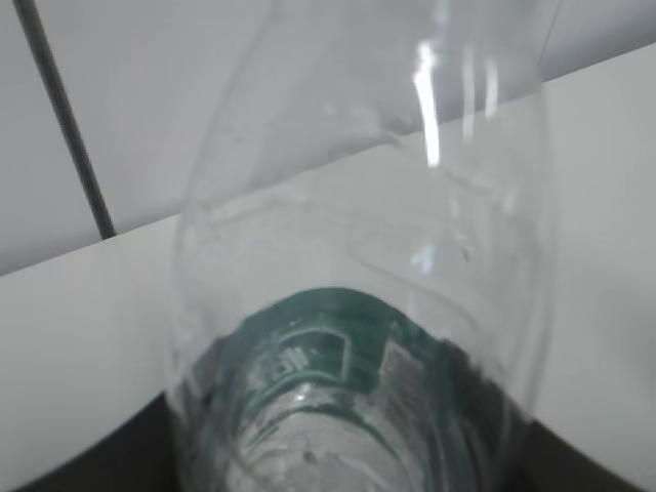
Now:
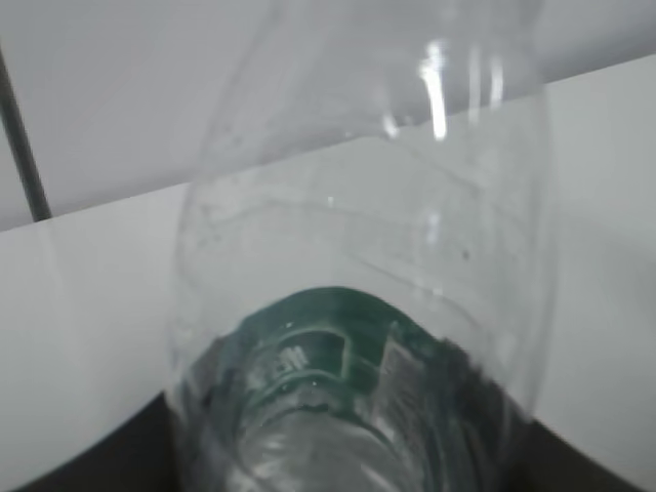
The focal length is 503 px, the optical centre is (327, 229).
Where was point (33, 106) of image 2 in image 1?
[96, 150]
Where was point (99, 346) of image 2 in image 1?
[160, 352]
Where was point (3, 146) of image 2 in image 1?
[73, 182]
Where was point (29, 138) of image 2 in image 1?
[93, 175]
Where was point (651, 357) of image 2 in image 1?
[607, 367]
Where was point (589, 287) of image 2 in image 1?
[565, 300]
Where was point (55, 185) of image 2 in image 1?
[115, 207]
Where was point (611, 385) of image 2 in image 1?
[567, 392]
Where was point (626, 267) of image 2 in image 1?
[602, 280]
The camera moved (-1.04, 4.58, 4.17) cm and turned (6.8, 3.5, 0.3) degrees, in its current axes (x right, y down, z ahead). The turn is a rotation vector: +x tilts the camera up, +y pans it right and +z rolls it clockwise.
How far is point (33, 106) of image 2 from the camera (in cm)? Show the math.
Match in image 1: (96, 150)
Lens distortion: small
With the camera's turn undone = (96, 150) rotated by (-6.8, -3.5, -0.3) degrees = (60, 210)
Disparity in y = 210 − 106 = 104 px
Pixels from centre = 210 − 229 = -19 px
Depth = (focal length × move down − pixels from centre × move ahead) ÷ disparity = (503 × 4.58 − (-19) × 4.17) ÷ 104 = (2303.74 − (-79.23)) ÷ 104 = 2382.97 ÷ 104 = 22.9 cm
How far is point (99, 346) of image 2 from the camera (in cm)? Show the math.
Match in image 1: (160, 352)
Lens distortion: small
With the camera's turn undone = (160, 352) rotated by (-6.8, -3.5, -0.3) degrees = (119, 422)
Disparity in y = 422 − 346 = 76 px
Pixels from centre = 422 − 229 = 193 px
Depth = (focal length × move down − pixels from centre × move ahead) ÷ disparity = (503 × 4.58 − 193 × 4.17) ÷ 76 = (2303.74 − 804.81) ÷ 76 = 1498.93 ÷ 76 = 19.7 cm
